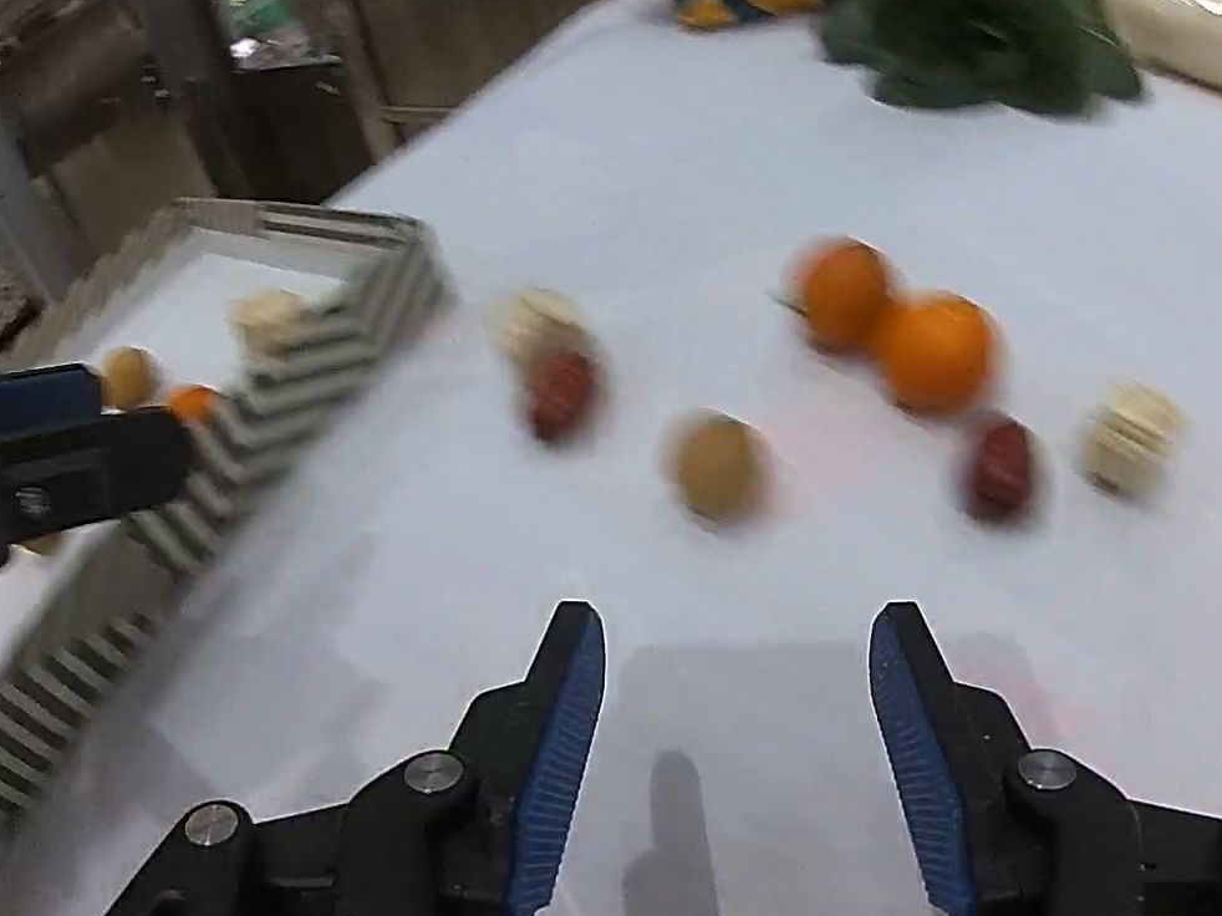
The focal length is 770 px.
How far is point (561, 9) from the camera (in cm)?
79.7
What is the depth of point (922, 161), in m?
0.306
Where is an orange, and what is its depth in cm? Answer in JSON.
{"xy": [936, 342], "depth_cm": 19.4}
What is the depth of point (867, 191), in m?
0.293
